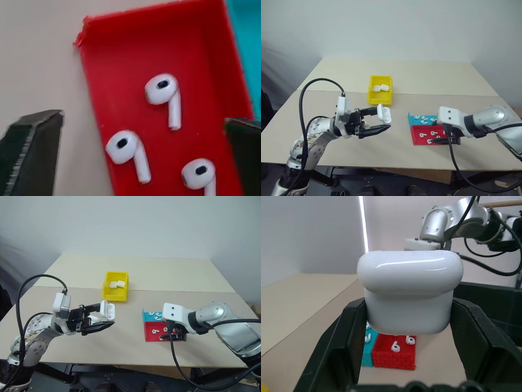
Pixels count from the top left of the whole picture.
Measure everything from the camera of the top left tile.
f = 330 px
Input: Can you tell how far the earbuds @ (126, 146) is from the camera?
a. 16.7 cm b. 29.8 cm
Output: a. 16.7 cm
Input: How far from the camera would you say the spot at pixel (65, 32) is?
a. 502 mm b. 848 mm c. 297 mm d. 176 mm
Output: d. 176 mm
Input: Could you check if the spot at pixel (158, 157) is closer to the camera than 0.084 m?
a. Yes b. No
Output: b. No
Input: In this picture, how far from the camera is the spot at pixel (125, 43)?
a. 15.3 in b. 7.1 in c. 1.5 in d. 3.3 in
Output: b. 7.1 in
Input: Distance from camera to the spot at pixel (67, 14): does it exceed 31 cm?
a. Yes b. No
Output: b. No
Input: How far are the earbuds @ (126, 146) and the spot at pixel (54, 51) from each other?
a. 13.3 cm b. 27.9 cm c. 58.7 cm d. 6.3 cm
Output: d. 6.3 cm
